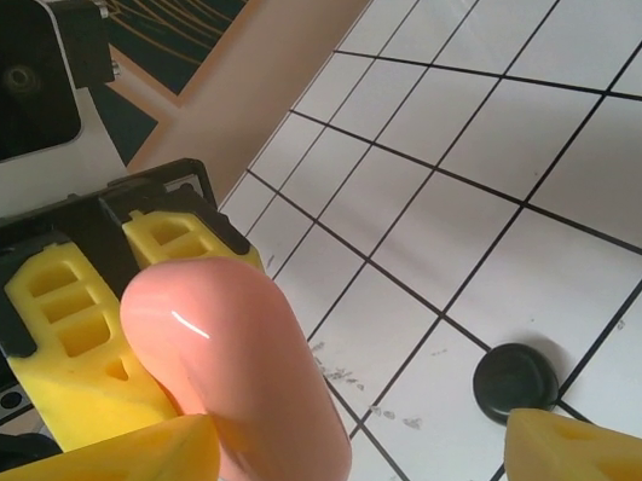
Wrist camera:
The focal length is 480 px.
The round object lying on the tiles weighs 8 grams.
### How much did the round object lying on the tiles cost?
Can't tell from the photo.

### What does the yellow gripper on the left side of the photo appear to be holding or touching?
A glossy, rounded pink object.

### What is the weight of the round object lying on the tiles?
It weighs 8 grams.

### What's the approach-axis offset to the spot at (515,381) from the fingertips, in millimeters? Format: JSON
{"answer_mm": 150}

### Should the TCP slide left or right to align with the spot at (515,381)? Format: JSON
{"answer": "right"}

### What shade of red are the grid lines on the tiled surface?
The grid lines are not red; they are black.

